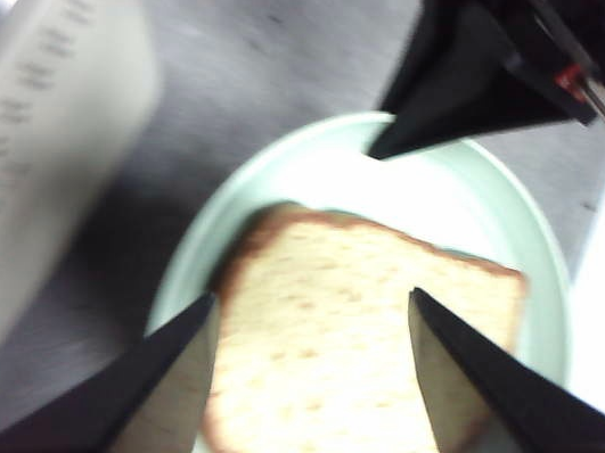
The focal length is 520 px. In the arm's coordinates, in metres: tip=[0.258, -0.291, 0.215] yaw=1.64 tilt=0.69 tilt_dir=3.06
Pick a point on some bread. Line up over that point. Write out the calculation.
Bread: pixel (329, 385)
Spot straight below the gripper: (296, 320)
Gap right in the image: about 0.012 m
Gap up in the image: about -0.022 m
Image right, in the arm's axes = (cos(yaw), sin(yaw)) = (cos(1.64), sin(1.64)) = (-0.069, 0.998)
Image up, in the arm's axes = (-sin(yaw), cos(yaw)) = (-0.998, -0.069)
Move = gap right * image right + gap up * image up = 0.012 * (-0.069, 0.998) + (-0.022) * (-0.998, -0.069) = (0.021, 0.013) m
Target = tip + move = (0.258, -0.291) + (0.021, 0.013) = (0.279, -0.278) m
Length of the move = sqrt(0.021^2 + 0.013^2) = 0.025 m
Lined up to begin with (within 0.02 m)? 0.025 >= 0.02, so no
